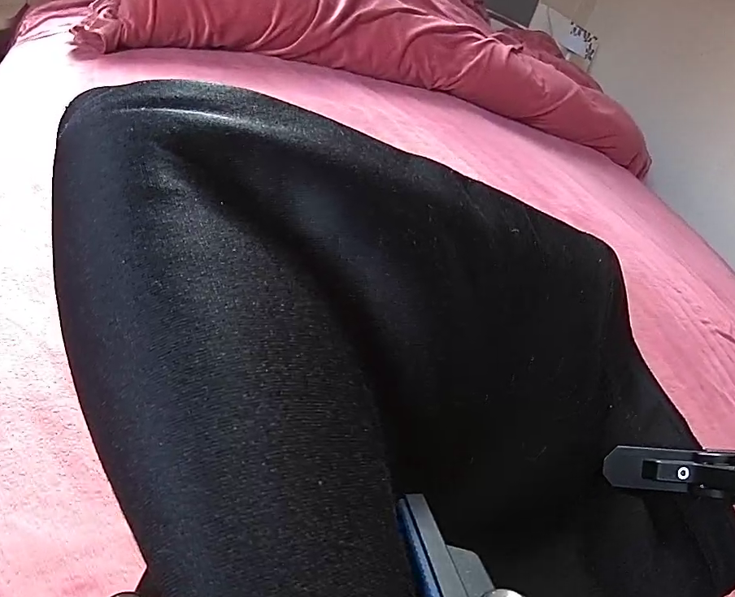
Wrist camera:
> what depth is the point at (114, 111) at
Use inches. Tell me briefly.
The point at (114, 111) sits 4.1 in from the camera.
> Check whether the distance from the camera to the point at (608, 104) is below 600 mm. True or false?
False.
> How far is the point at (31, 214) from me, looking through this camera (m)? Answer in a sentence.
Looking through the camera, the point at (31, 214) is about 0.359 m away.
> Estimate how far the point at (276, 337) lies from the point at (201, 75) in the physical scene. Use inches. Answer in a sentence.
The segment joining the point at (201, 75) and the point at (276, 337) has a length of 29.6 in.
